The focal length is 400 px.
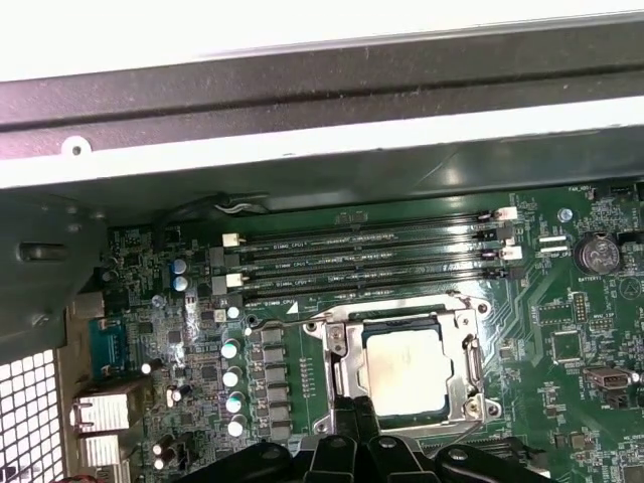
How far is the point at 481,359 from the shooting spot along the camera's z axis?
21.8 cm

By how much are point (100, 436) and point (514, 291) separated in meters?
0.23

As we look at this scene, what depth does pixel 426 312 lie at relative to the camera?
21.6 cm

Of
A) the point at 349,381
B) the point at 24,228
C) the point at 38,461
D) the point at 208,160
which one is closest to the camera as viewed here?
the point at 208,160

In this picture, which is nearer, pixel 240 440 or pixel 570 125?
pixel 570 125

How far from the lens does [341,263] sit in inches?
8.56

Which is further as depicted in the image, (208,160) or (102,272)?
(102,272)

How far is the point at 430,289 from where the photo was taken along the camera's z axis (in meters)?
0.22

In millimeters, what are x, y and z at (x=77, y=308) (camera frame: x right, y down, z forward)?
(-118, 30, 192)

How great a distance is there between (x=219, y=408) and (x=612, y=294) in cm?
22.6

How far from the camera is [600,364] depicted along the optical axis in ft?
0.72

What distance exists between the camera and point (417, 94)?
7.1 cm

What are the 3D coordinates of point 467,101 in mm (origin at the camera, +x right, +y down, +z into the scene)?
(26, -26, 71)

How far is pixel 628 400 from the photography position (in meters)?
0.22

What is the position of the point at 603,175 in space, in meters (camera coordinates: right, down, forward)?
(0.151, -0.038, 0.210)

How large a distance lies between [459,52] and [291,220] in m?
0.16

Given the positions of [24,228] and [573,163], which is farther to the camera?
[573,163]

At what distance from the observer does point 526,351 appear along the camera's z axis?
8.60 inches

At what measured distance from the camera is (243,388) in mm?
216

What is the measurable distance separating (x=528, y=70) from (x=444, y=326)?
0.16 m

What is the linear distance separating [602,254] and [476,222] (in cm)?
7.0

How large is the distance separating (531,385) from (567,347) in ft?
0.10

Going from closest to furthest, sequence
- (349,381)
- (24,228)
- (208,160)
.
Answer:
(208,160), (24,228), (349,381)
